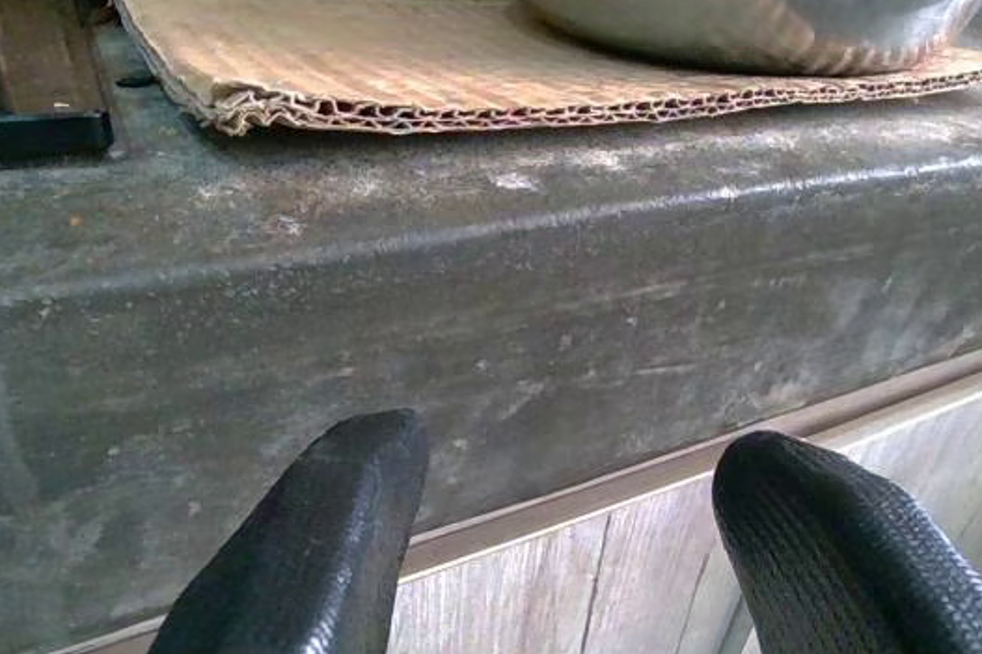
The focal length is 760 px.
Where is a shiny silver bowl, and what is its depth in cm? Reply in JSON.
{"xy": [742, 15], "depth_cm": 20.1}
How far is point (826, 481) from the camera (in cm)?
7.9
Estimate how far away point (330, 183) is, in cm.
14.3
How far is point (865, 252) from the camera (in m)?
0.20
